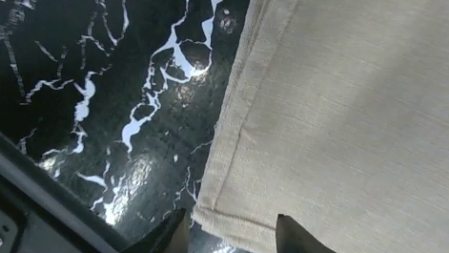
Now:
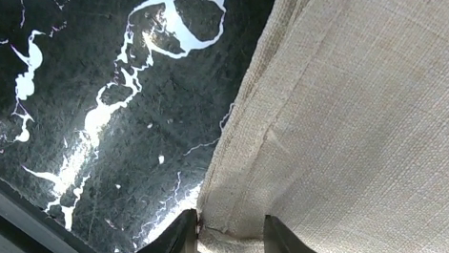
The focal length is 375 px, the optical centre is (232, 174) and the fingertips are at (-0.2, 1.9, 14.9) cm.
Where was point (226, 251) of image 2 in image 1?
[214, 224]
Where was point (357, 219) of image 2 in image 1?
[315, 192]
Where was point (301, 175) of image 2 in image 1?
[269, 160]
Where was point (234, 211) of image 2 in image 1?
[220, 192]
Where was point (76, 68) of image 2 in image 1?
[117, 95]
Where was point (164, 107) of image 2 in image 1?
[176, 118]
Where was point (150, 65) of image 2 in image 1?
[165, 89]
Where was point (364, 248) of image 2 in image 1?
[325, 217]
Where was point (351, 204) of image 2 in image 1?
[309, 180]
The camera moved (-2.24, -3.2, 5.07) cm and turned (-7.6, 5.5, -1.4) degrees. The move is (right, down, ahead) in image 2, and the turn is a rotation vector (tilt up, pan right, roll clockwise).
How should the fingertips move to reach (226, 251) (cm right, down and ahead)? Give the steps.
Match in image 1: (214, 224)
Lens distortion: small
With the camera's turn undone = (214, 224) rotated by (7.6, -5.5, 1.4) degrees = (177, 173)
Disparity in y = 173 - 251 = -78 px
Pixels from centre = 173 - 174 = -1 px
Depth = (focal length * move down - pixels from centre * move ahead) / disparity = (375 * (-3.2) - (-1) * 5.07) / (-78) = (-1200 - (-5.07)) / (-78) = -1194.93 / (-78) = 15.3 cm
Right of the camera = (x - centre x) * depth / focal length = (226 - 232) * 15.3 / 375 = -0.2 cm
Down from the camera = (y - centre y) * depth / focal length = (251 - 174) * 15.3 / 375 = 3.1 cm
From the fingertips = (right, down, depth) - fingertips = (-0.2, 3.1, 15.3) - (-0.2, 1.9, 14.9) = (0.0, 1.2, 0.4) cm
Would the fingertips close on that exact spot? maybe
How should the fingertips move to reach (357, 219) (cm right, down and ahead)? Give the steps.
Match in image 1: (315, 192)
Lens distortion: small
With the camera's turn undone = (315, 192) rotated by (7.6, -5.5, 1.4) degrees = (278, 144)
Disparity in x = 278 - 357 = -79 px
Pixels from centre = 278 - 232 = 46 px
Depth = (focal length * move right - pixels from centre * move ahead) / disparity = (375 * (-2.24) - 46 * 5.07) / (-79) = (-840 - 233.22) / (-79) = -1073.22 / (-79) = 13.6 cm
Right of the camera = (x - centre x) * depth / focal length = (357 - 232) * 13.6 / 375 = 4.5 cm
Down from the camera = (y - centre y) * depth / focal length = (219 - 174) * 13.6 / 375 = 1.6 cm
From the fingertips = (right, down, depth) - fingertips = (4.5, 1.6, 13.6) - (-0.2, 1.9, 14.9) = (4.7, -0.3, -1.3) cm
Would the fingertips close on that exact spot? maybe
